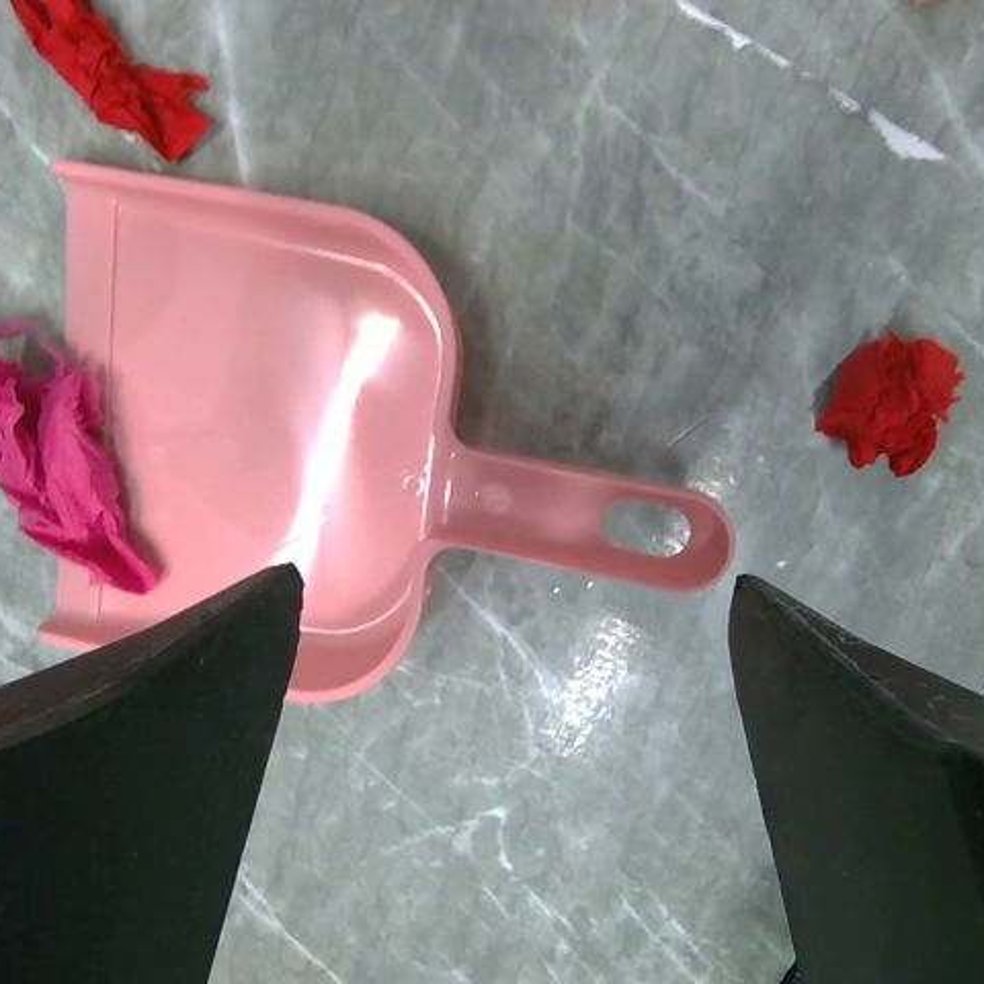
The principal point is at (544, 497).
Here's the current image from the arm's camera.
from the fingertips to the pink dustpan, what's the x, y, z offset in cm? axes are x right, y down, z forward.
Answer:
(-7.6, -6.6, 9.0)
